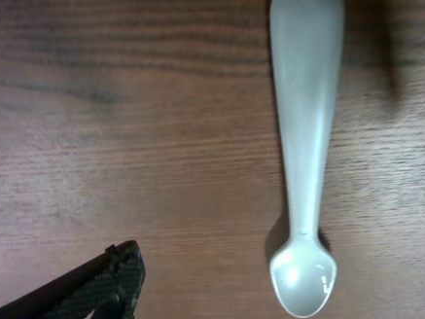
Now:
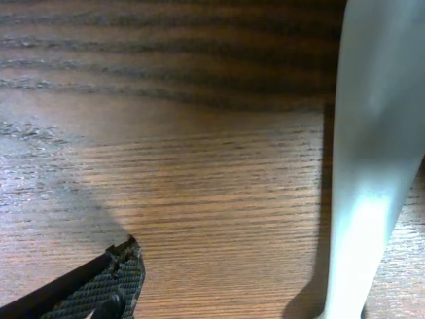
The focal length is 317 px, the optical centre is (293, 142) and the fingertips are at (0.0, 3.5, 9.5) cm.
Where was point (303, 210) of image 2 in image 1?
[268, 150]
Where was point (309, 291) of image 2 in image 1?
[281, 221]
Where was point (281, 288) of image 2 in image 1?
[261, 219]
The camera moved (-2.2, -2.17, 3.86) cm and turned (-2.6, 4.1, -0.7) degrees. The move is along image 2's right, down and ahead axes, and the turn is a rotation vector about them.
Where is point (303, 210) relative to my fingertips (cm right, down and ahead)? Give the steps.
In image 1: (268, 150)
Lens distortion: small
Without the rotation = (268, 150) rotated by (2.6, -4.1, 0.7) degrees = (245, 135)
Disparity in y = 135 - 210 = -75 px
Pixels from centre = 135 - 142 = -7 px
Depth = (focal length × move down - pixels from centre × move ahead) / disparity = (317 × (-2.17) - (-7) × 3.86) / (-75) = (-687.89 - (-27.02)) / (-75) = -660.87 / (-75) = 8.8 cm
Right of the camera = (x - centre x) × depth / focal length = (303 - 293) × 8.8 / 317 = 0.3 cm
Down from the camera = (y - centre y) × depth / focal length = (210 - 142) × 8.8 / 317 = 1.9 cm
From the fingertips = (right, down, depth) - fingertips = (0.3, 1.9, 8.8) - (0.0, 3.5, 9.5) = (0.3, -1.6, -0.7) cm
Between the fingers? maybe
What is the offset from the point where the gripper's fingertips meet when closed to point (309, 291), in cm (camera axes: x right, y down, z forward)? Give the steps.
In image 1: (281, 221)
Lens distortion: small
Without the rotation = (281, 221) rotated by (2.6, -4.1, 0.7) degrees = (258, 206)
Disparity in y = 206 - 291 = -85 px
Pixels from centre = 206 - 142 = 64 px
Depth = (focal length × move down - pixels from centre × move ahead) / disparity = (317 × (-2.17) - 64 × 3.86) / (-85) = (-687.89 - 247.04) / (-85) = -934.93 / (-85) = 11.0 cm
Right of the camera = (x - centre x) × depth / focal length = (309 - 293) × 11.0 / 317 = 0.6 cm
Down from the camera = (y - centre y) × depth / focal length = (291 - 142) × 11.0 / 317 = 5.2 cm
From the fingertips = (right, down, depth) - fingertips = (0.6, 5.2, 11.0) - (0.0, 3.5, 9.5) = (0.6, 1.7, 1.5) cm
Between the fingers? no
